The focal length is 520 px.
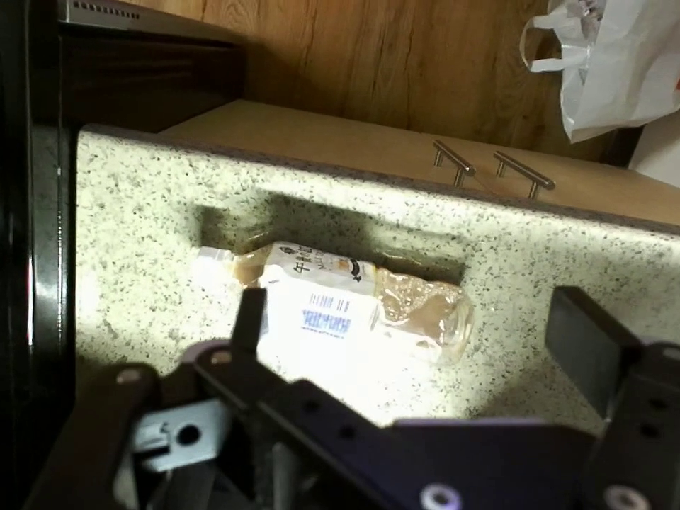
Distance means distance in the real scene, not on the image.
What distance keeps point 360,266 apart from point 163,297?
0.18 meters

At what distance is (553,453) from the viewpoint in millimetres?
91

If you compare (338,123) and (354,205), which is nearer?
(354,205)

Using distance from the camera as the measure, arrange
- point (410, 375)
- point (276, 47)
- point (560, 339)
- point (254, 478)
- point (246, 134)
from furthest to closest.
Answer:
point (276, 47) > point (246, 134) > point (410, 375) > point (560, 339) > point (254, 478)

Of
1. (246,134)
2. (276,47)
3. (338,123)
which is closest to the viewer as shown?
(246,134)

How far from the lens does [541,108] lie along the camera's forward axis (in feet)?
3.99

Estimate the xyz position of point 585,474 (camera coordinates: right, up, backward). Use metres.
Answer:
(0.035, -0.031, -0.075)

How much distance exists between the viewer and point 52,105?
14.51 inches

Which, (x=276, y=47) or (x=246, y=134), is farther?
(x=276, y=47)

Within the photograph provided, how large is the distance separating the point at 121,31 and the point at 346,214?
27.0 cm

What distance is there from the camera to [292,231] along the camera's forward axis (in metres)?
0.43

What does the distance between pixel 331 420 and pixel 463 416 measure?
434 mm

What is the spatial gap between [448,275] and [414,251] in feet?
0.12

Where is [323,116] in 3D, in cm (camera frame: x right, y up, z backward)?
(-3.7, 30.3, -113.7)

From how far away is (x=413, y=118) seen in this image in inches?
47.98

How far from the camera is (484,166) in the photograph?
2.582 ft

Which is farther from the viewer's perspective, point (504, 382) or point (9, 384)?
point (504, 382)

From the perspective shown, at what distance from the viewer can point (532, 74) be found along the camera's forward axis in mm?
1194

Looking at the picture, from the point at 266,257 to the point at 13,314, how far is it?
206mm

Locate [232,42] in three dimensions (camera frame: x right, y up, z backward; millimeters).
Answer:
(-209, 414, -1001)

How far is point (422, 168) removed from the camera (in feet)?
2.25

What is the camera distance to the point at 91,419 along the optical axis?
92 millimetres

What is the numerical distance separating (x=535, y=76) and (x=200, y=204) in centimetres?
101.5
